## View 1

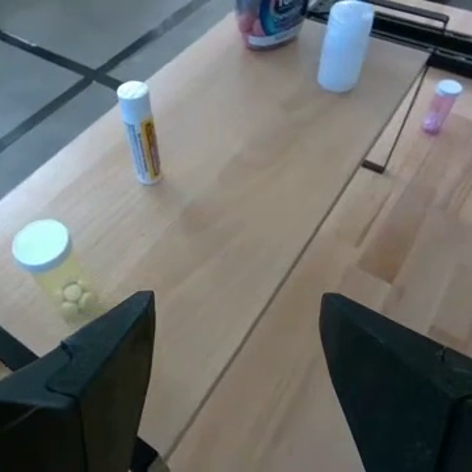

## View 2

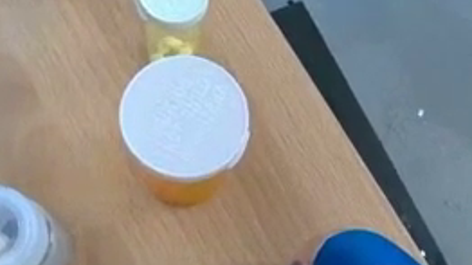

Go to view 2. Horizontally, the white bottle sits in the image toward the left.
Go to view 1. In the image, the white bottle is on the right.
